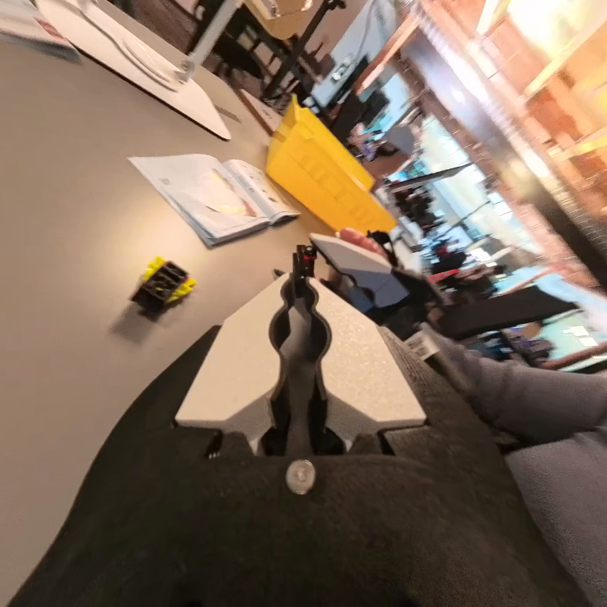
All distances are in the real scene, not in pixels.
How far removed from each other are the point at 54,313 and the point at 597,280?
24.504ft

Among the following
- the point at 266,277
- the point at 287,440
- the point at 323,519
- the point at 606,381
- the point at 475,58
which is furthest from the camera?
the point at 475,58

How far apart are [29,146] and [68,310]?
0.414ft

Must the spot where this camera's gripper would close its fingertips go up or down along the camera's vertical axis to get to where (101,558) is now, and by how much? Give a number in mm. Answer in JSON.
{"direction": "down", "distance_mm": 56}

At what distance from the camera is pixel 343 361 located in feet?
0.266

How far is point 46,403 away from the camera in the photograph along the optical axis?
0.108 meters

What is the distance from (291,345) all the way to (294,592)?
206 millimetres

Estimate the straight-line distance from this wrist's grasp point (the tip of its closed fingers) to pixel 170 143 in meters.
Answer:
0.269

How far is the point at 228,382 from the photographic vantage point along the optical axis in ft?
0.242

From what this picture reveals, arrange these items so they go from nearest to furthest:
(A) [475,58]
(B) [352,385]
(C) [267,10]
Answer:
(B) [352,385] → (C) [267,10] → (A) [475,58]

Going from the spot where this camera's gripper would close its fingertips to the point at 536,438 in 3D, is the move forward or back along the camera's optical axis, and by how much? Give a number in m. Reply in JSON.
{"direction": "forward", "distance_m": 0.171}

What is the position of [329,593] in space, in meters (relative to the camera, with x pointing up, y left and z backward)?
(-0.043, -0.004, -0.038)

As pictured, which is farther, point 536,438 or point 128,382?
point 536,438

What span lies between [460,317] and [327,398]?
52.54 inches

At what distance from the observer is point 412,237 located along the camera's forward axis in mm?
1745

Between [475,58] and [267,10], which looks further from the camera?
[475,58]

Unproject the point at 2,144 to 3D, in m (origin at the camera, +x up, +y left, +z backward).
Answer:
(0.097, 0.184, -0.155)

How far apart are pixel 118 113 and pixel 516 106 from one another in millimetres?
6671

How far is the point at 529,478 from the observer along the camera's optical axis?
0.829 feet

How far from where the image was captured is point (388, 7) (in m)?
4.877

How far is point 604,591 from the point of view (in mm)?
166

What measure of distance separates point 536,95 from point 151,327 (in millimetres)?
6887

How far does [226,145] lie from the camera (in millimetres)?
409

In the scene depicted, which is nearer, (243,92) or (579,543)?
(579,543)

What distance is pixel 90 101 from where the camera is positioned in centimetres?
23.5

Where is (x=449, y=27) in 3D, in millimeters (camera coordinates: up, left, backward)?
(4755, -2512, -4385)

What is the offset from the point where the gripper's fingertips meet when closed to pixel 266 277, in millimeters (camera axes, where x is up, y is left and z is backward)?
(14, 40, -128)
